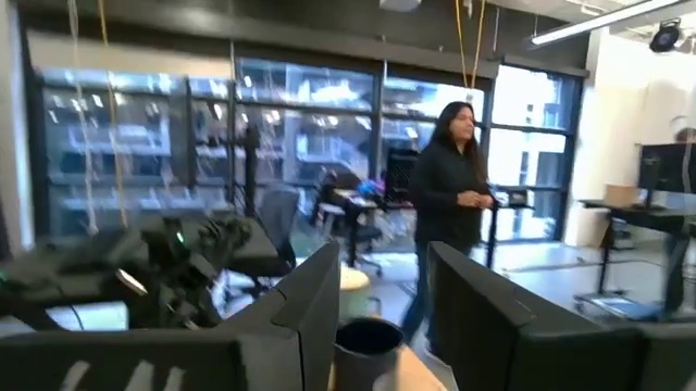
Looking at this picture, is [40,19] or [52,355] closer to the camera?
[52,355]

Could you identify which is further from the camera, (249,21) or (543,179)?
(543,179)

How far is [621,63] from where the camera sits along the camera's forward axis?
433.5cm

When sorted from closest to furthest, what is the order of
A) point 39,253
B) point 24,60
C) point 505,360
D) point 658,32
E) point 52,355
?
point 52,355 → point 505,360 → point 39,253 → point 24,60 → point 658,32

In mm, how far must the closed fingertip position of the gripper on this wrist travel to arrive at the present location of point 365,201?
2526

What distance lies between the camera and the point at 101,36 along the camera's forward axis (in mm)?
2811

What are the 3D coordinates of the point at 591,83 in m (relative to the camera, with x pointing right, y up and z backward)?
(2.904, 1.397, -4.292)

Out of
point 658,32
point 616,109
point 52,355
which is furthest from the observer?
point 616,109

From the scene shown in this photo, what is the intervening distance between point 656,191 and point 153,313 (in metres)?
3.194

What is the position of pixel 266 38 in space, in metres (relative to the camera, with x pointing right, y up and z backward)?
(-0.789, 1.416, -3.138)

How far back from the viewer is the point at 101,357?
34 mm

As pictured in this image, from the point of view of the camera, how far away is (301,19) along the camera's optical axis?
319.7 centimetres

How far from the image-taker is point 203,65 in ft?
10.174

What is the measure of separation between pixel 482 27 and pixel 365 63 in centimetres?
139.1

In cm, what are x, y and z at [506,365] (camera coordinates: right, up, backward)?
(2.7, -3.0, -6.3)

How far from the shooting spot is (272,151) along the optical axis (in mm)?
3459

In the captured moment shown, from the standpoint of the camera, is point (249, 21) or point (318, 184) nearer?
point (249, 21)

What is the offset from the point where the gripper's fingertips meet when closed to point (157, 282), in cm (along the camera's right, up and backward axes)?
(-31.0, -11.2, -41.8)

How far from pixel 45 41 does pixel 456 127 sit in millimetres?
3148

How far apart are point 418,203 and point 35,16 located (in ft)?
10.472

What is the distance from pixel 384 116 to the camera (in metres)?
3.709

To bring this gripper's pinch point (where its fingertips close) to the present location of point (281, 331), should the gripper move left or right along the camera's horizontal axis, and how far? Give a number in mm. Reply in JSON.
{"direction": "left", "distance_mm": 22}

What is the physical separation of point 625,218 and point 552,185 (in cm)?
212.1

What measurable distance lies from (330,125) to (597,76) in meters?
3.389

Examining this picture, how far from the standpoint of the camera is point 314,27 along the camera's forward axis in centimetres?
324.5

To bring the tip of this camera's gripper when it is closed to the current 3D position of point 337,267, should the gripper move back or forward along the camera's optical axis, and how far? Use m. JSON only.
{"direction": "back", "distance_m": 0.020}

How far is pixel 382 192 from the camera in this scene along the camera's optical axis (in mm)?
2681
